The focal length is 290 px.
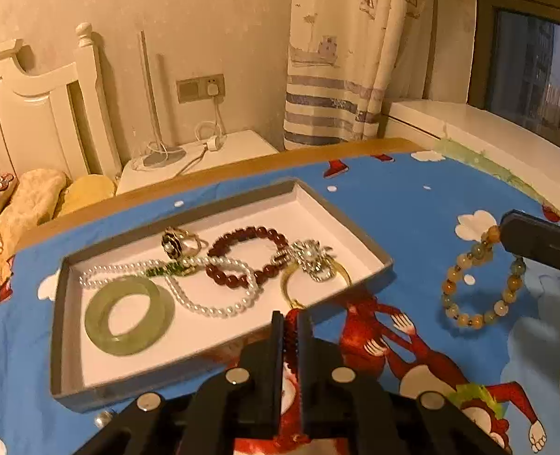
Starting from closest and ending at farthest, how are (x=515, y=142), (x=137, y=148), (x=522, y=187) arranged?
(x=522, y=187) < (x=515, y=142) < (x=137, y=148)

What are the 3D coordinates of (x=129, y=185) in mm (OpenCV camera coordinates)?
(-460, -136, 789)

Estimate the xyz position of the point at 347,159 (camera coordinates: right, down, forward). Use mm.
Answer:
(111, -113, 459)

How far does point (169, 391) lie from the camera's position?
17.0 cm

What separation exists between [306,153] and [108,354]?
433mm

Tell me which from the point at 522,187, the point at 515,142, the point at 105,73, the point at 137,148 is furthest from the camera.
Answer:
the point at 137,148

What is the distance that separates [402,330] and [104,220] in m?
0.377

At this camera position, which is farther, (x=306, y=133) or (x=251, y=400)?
(x=306, y=133)

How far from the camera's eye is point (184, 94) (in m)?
0.937

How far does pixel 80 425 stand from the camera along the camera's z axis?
5.42 inches

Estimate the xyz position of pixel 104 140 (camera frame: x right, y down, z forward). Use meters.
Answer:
(-0.623, -0.319, 0.850)

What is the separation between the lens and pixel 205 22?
808 millimetres

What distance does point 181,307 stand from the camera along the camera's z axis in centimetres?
23.2

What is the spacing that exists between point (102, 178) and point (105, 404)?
895 mm

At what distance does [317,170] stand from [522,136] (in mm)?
585

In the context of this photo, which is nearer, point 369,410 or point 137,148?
point 369,410

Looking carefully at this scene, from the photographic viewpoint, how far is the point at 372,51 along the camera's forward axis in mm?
539

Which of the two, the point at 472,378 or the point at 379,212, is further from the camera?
the point at 379,212

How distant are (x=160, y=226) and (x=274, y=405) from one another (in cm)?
26.4

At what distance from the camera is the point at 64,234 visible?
0.327 metres

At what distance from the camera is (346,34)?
0.678m

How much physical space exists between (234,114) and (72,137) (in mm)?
629

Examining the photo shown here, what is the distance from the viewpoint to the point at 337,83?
764mm
